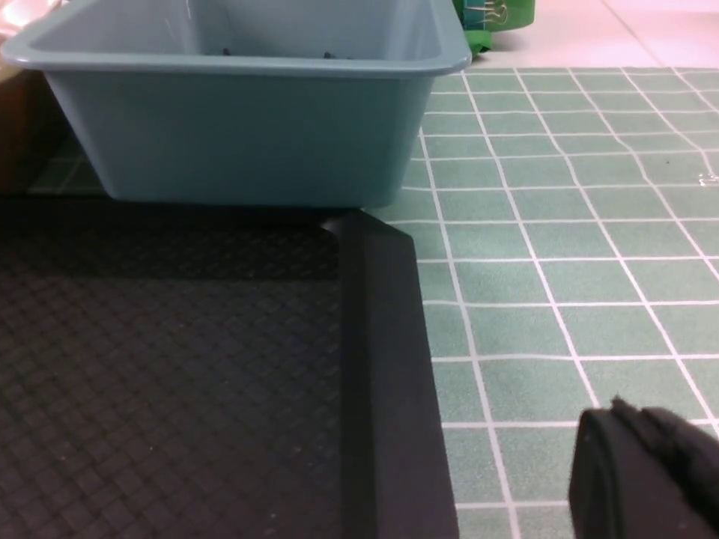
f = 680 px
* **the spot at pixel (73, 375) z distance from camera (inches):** 11.8
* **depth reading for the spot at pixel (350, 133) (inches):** 13.7
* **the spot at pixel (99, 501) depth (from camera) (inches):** 9.9
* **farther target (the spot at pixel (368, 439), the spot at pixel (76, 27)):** spot at pixel (76, 27)
